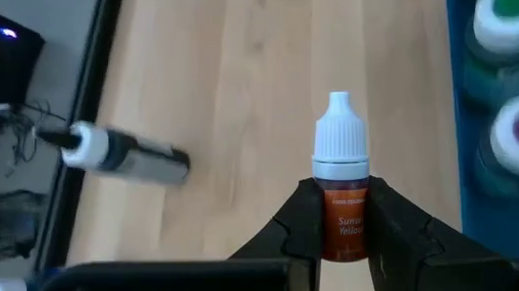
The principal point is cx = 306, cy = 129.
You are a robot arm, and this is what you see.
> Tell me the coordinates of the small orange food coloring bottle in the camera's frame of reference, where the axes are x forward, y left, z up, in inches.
[3.6, -0.4, -0.9]
